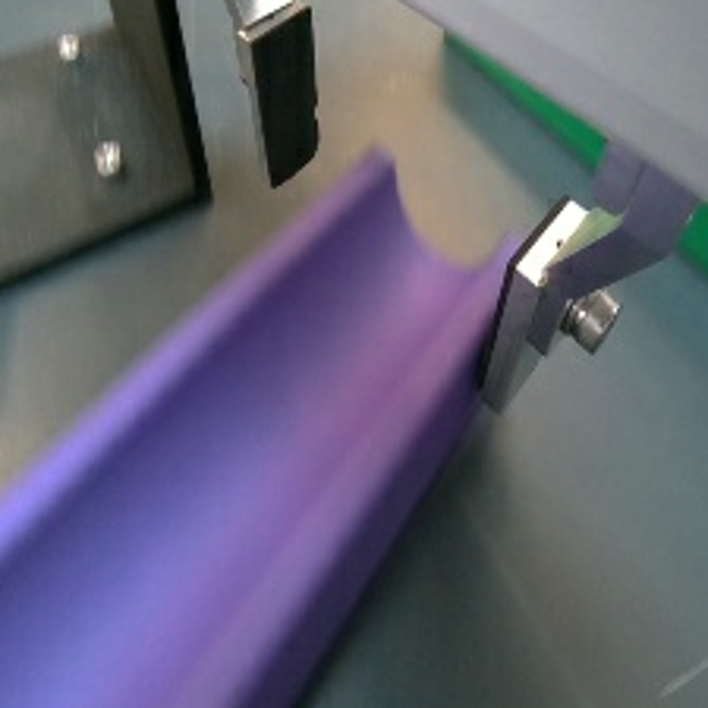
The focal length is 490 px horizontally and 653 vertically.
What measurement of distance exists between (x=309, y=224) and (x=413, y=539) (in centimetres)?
7.0

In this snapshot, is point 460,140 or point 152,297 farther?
point 460,140

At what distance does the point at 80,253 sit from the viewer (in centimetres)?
17.6

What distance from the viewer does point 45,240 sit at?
0.173m

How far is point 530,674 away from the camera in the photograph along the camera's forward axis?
0.375 feet

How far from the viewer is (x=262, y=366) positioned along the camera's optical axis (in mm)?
130

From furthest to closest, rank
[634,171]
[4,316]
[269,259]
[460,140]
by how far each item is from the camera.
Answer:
[460,140], [4,316], [269,259], [634,171]

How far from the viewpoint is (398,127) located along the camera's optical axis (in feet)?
0.723

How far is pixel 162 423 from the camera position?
4.55 inches

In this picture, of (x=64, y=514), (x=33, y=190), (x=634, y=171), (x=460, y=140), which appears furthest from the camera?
(x=460, y=140)

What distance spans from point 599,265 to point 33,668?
12.4 centimetres

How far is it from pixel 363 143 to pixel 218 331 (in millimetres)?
121

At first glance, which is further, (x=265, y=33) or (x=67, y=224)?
(x=67, y=224)

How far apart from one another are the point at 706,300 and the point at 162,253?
0.197 m

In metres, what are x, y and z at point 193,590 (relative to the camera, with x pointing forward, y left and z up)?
(0.108, 0.035, -0.039)

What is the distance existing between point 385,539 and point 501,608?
34 millimetres

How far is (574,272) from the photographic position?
93 millimetres

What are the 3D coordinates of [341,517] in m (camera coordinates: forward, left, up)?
(0.095, 0.002, -0.024)

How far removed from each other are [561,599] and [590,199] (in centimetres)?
12.8

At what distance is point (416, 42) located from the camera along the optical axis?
0.258 m

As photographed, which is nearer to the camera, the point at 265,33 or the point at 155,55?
the point at 265,33

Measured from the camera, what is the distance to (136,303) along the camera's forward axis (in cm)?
16.9

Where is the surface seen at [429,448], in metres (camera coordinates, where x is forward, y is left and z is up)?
(0.116, -0.018, -0.017)
